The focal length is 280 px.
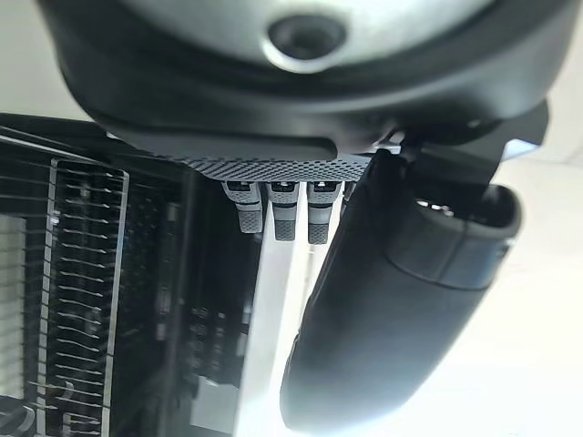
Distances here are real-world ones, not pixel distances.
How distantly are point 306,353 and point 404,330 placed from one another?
3.3cm

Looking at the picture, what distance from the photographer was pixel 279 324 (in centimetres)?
35.8

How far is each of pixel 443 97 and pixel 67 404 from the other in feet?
2.018

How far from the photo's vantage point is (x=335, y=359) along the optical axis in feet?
0.267

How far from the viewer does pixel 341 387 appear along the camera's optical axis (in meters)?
0.084

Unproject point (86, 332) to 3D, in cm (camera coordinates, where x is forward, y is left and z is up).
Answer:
(41.7, 32.7, -15.6)

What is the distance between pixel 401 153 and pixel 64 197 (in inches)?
19.47

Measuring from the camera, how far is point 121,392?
1.391ft

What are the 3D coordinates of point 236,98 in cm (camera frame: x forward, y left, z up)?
(5.9, 1.4, 2.8)

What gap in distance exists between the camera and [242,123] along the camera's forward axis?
0.063 m

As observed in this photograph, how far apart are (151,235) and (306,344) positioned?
1.277 ft

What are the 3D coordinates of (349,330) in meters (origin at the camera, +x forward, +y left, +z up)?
(0.076, -0.012, -0.028)

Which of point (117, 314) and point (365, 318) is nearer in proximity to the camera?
point (365, 318)

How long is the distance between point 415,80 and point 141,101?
56 mm

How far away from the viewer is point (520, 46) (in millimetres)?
46

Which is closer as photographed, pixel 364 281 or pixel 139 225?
pixel 364 281

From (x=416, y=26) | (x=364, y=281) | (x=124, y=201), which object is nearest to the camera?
(x=416, y=26)

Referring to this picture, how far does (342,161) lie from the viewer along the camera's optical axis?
9.4cm

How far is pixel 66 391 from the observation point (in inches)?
16.64

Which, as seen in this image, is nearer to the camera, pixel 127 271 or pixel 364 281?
pixel 364 281

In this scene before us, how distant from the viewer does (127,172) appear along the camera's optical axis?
39.4cm

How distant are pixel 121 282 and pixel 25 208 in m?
0.172

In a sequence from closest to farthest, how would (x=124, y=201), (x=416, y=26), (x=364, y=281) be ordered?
1. (x=416, y=26)
2. (x=364, y=281)
3. (x=124, y=201)
